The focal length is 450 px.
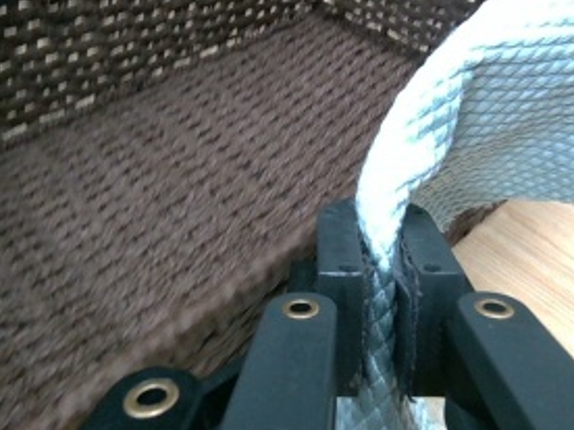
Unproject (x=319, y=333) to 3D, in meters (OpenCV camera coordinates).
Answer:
(0.005, 0.017, 0.064)

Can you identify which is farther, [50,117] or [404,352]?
[50,117]

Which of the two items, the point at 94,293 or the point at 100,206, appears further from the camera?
the point at 100,206

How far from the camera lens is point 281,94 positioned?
330mm

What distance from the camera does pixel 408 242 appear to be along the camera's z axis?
8.3 cm

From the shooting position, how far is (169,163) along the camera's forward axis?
0.289 meters

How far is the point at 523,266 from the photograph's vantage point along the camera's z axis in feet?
0.788

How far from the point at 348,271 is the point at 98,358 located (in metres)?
0.167

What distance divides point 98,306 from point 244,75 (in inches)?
7.97

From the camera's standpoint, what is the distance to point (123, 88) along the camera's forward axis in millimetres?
339

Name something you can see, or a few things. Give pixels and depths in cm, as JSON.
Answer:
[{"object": "pale blue ribbed cloth", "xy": [537, 94], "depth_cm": 8.4}]

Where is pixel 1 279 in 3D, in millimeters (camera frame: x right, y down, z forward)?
(-141, 32, 238)

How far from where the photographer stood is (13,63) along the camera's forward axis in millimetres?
286

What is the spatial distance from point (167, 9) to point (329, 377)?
0.333 m

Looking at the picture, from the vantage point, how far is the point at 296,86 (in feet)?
1.099

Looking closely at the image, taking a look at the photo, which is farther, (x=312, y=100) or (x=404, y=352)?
(x=312, y=100)

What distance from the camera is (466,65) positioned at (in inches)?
3.15

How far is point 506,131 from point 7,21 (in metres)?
0.289
